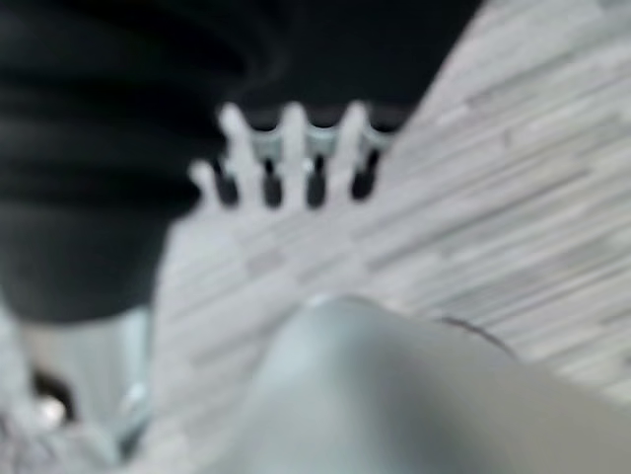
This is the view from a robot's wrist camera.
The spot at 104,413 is 507 mm above the floor.
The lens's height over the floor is 636 mm.
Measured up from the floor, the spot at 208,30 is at 583 mm.
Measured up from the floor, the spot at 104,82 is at 576 mm.
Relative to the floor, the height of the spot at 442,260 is 0 mm.
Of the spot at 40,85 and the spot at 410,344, the spot at 40,85 is higher.
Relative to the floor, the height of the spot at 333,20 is 544 mm.
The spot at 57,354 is 535 mm above the floor.
